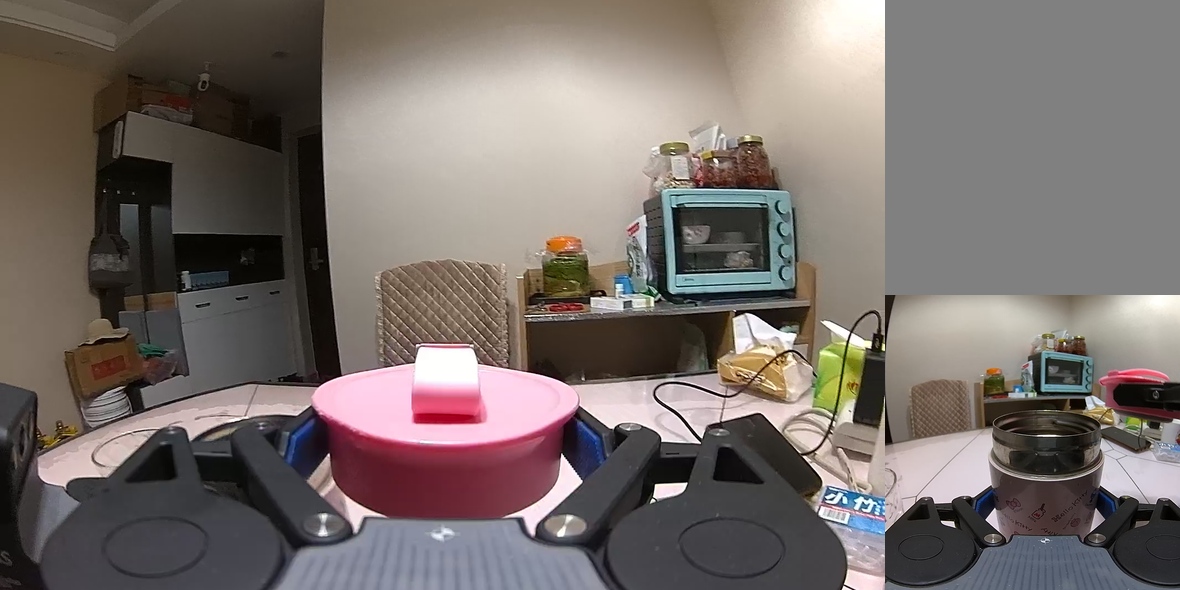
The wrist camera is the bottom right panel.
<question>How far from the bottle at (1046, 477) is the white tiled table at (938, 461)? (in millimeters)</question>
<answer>Approx. 329 mm</answer>
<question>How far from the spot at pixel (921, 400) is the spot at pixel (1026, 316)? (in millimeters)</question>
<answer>Approx. 1001 mm</answer>
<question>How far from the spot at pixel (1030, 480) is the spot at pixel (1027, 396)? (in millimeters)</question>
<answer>Approx. 1005 mm</answer>
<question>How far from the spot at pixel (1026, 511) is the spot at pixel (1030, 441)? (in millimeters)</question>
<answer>Approx. 41 mm</answer>
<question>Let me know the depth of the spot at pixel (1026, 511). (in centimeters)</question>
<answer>Approx. 9.4 cm</answer>
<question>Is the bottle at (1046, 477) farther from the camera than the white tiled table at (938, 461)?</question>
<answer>No</answer>
